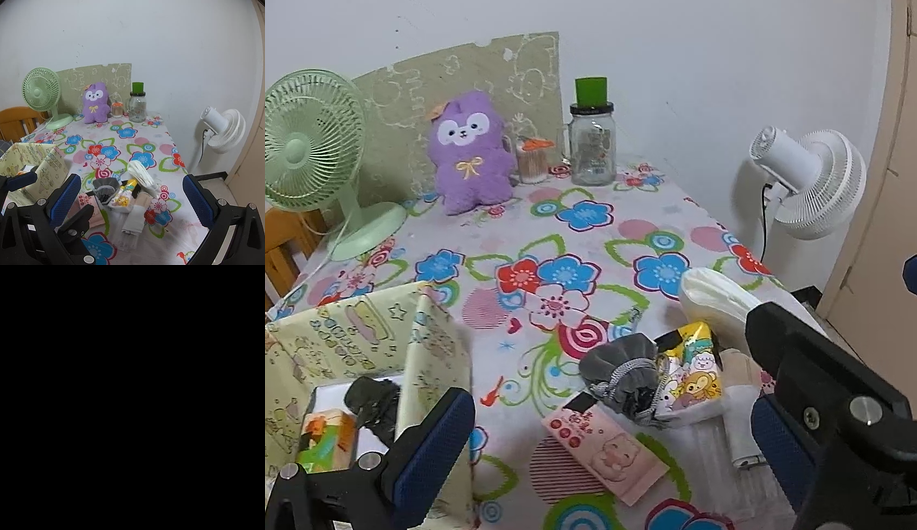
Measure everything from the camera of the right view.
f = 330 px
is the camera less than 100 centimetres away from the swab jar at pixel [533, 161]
yep
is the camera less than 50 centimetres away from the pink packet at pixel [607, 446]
yep
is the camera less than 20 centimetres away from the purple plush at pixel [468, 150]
nope
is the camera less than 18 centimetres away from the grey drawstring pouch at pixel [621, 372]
nope
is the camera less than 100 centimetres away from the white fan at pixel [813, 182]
yep
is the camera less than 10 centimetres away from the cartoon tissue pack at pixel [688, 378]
nope
